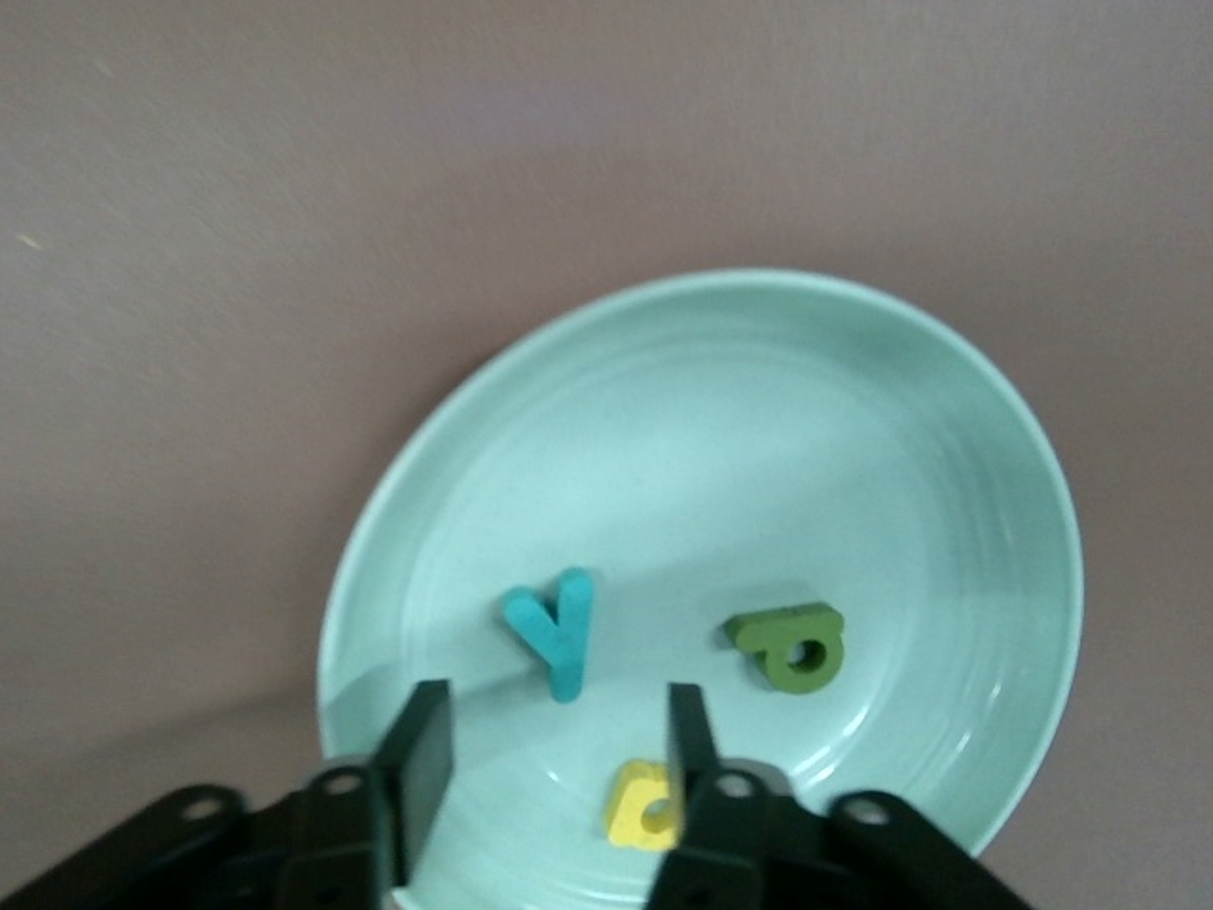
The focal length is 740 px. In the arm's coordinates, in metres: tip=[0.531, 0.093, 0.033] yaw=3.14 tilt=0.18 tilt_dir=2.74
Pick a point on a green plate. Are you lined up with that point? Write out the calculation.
Green plate: at (946, 436)
Spot straight below the gripper: (550, 669)
Offset right in the image ≈ 0.106 m
Offset up in the image ≈ 0.057 m
Image right, in the arm's axes = (cos(yaw), sin(yaw)) = (cos(3.14), sin(3.14)) = (-1.000, 0.002)
Image up, in the arm's axes = (-sin(yaw), cos(yaw)) = (-0.002, -1.000)
Move = offset right × image right + offset up × image up = 0.106 × (-1.000, 0.002) + 0.057 × (-0.002, -1.000) = (-0.106, -0.057) m
New position = tip + move = (0.531, 0.093) + (-0.106, -0.057) = (0.425, 0.036) m
Distance to move = √((-0.106)² + (-0.057)²) = 0.120 m
Lined up (within 0.02 m)? 0.120 ≥ 0.02, so no
